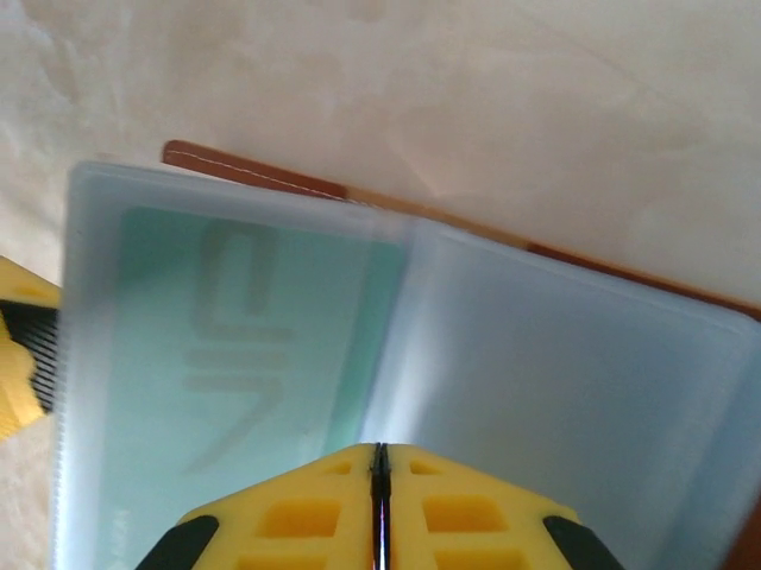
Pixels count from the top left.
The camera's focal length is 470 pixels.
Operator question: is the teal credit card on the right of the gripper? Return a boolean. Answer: false
